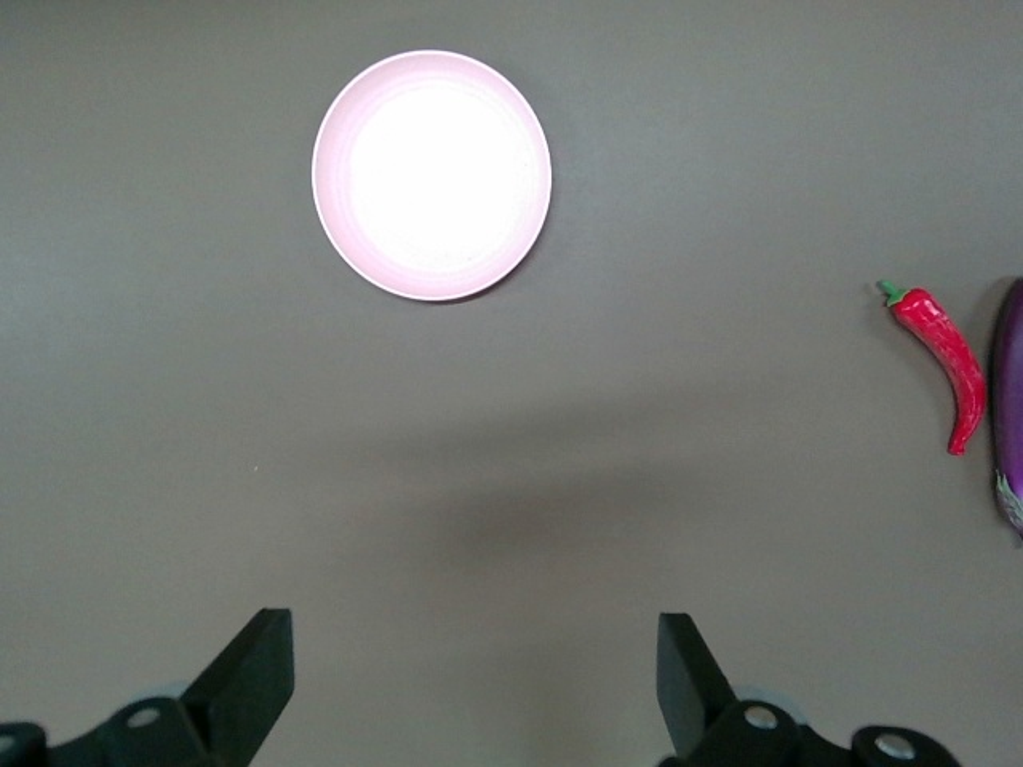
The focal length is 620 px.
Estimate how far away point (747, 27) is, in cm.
50.0
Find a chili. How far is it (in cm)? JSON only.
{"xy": [955, 363], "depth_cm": 52.4}
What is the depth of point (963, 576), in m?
0.57
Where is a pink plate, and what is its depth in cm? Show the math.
Location: (433, 174)
Opposite edges: (344, 88), (520, 263)
Size in pixels = √((520 - 344)² + (263 - 88)²) = 248 px
Actual size ≈ 19.8 cm
Distance = focal length × actual size / size in pixels = 620 × 19.8 / 248 = 49.5 cm
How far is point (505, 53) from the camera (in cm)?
51.0
